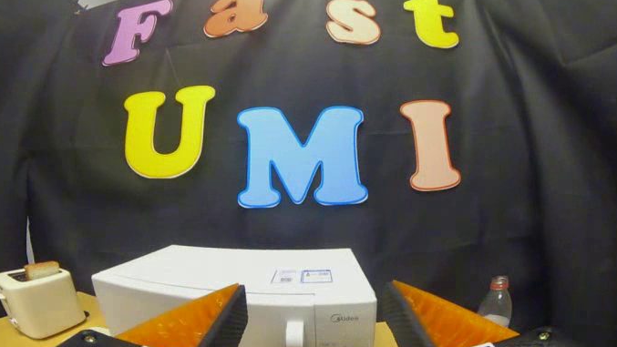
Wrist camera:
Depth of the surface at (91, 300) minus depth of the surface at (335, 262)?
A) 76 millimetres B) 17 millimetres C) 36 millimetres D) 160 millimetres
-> D)
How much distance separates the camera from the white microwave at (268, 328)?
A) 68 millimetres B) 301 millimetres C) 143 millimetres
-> B)
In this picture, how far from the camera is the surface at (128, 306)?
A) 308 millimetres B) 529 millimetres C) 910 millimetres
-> A)
